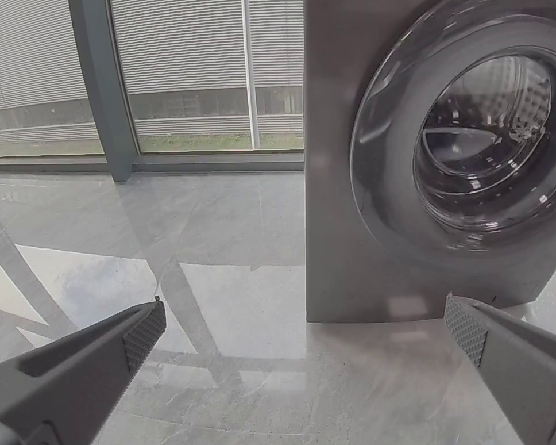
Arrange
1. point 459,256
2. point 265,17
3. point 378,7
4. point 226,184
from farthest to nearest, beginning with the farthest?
point 226,184
point 265,17
point 459,256
point 378,7

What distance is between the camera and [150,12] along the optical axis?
872 mm

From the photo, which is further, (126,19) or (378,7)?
(126,19)

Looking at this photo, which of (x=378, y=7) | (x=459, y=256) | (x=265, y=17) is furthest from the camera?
(x=265, y=17)

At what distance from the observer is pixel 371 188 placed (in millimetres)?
412

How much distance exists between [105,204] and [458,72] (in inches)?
47.35

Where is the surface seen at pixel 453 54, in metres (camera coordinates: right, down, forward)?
(0.215, -0.195, 0.285)

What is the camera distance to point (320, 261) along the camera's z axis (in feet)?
1.73

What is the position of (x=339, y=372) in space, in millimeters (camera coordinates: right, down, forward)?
(121, 315, 599)

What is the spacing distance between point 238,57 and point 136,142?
610 millimetres

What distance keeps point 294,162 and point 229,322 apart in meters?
0.70

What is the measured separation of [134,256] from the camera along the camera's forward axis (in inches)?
34.46

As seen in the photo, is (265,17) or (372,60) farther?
(265,17)

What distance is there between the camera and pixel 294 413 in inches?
21.37

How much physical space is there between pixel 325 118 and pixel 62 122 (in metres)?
1.40

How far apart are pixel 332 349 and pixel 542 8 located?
70.8 cm

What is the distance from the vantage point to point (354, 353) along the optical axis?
0.63m

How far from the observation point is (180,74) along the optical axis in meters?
1.03

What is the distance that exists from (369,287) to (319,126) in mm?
351

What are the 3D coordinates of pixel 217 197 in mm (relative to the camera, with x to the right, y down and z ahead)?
(-221, -88, 1092)

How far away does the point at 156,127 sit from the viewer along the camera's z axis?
3.921ft

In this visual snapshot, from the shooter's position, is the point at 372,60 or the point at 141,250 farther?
the point at 141,250

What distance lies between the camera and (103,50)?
35.53 inches
